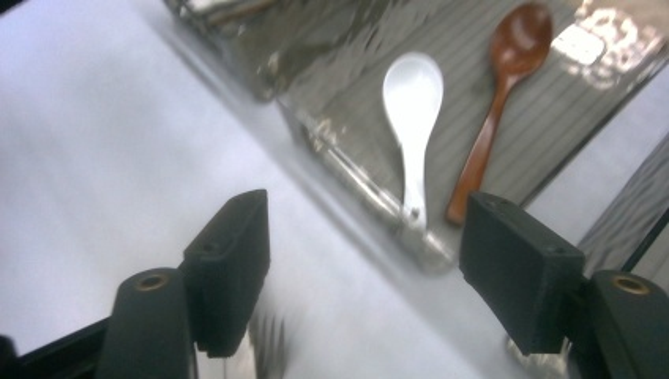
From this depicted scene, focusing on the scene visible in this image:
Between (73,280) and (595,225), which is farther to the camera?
(73,280)

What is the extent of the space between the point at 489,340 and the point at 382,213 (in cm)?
10.1

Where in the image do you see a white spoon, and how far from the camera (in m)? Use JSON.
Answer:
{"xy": [411, 101], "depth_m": 0.244}

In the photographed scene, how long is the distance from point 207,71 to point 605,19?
1.071ft

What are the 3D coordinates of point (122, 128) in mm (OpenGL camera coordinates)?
(-180, 52, -289)

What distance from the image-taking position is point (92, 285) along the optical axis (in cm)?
24.6

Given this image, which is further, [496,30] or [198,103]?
[198,103]

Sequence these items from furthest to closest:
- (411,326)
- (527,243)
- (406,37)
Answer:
(406,37), (411,326), (527,243)

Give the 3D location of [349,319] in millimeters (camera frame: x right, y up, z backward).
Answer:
(10, -83, -219)

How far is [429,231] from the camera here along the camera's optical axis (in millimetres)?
229

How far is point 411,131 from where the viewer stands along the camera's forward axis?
0.240 m

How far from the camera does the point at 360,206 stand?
0.793 ft

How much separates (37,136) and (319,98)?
25.1 centimetres

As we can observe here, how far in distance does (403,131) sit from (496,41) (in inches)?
4.03

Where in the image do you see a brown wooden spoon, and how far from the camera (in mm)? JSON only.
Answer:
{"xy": [505, 71], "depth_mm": 245}

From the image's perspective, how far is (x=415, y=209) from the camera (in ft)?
0.725

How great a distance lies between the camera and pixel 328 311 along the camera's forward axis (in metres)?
0.222

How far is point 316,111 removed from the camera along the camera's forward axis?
0.268 m

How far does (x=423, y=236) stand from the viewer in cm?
22.7
